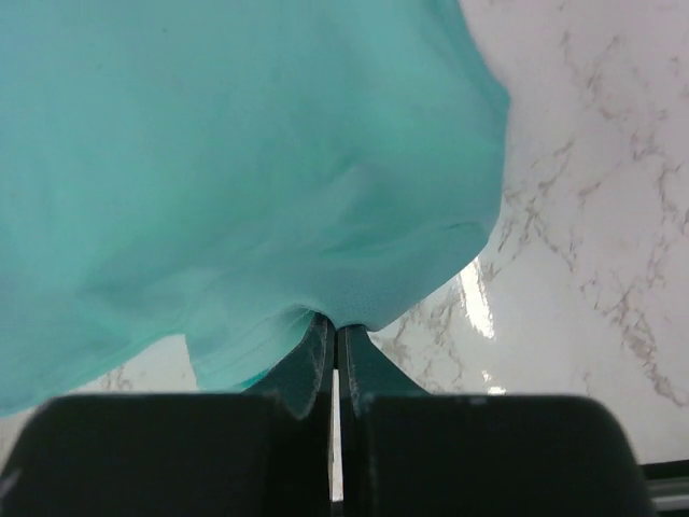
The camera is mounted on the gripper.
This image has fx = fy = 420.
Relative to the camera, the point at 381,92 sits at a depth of 11.9 inches.
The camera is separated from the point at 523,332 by 12.0 inches.
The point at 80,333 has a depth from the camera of 14.1 inches.
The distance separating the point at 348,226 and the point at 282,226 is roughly 2.0 inches.
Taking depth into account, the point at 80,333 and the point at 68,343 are 0.6 inches apart.
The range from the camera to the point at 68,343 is 14.2 inches.
